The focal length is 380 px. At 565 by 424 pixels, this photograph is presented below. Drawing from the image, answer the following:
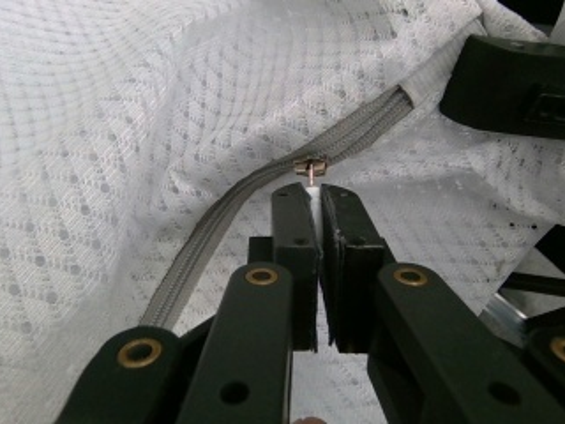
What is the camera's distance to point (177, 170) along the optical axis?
0.396ft

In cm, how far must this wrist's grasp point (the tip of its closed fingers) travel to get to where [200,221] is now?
3.3

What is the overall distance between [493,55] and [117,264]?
0.12 m

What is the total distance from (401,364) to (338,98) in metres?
0.08

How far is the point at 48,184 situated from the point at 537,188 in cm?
15.7

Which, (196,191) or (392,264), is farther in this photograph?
(196,191)

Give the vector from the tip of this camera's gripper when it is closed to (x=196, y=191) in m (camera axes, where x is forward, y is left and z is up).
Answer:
(0.007, 0.034, 0.008)

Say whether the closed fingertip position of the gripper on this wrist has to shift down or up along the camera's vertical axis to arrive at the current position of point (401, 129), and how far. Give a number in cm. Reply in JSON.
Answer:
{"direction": "up", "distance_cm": 2.9}

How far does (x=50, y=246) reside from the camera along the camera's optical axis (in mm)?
104

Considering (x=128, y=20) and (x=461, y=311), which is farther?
(x=128, y=20)

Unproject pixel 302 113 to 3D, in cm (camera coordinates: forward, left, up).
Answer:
(10.4, -0.5, 2.7)

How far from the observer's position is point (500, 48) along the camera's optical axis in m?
0.10

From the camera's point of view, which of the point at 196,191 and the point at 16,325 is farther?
the point at 196,191

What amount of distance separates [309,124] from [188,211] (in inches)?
1.80

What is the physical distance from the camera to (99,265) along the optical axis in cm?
11.1

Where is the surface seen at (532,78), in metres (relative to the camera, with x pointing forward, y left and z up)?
(0.104, -0.067, 0.036)

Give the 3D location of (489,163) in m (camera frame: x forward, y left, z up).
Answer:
(0.130, -0.070, 0.016)

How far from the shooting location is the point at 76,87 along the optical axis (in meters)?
0.14

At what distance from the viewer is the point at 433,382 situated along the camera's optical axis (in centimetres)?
5.2

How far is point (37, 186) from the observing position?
0.363 ft

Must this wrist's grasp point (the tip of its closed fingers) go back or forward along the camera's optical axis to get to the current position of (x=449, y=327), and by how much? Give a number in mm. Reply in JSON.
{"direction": "back", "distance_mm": 52}

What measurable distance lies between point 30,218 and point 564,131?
0.15 m

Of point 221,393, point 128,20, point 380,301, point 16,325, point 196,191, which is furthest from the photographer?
point 128,20

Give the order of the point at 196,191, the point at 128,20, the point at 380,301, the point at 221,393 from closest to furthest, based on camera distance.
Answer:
the point at 221,393
the point at 380,301
the point at 196,191
the point at 128,20

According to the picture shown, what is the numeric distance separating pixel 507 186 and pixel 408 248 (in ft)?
0.13

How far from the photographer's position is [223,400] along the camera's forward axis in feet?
0.16

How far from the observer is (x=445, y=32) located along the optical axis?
10.8 cm
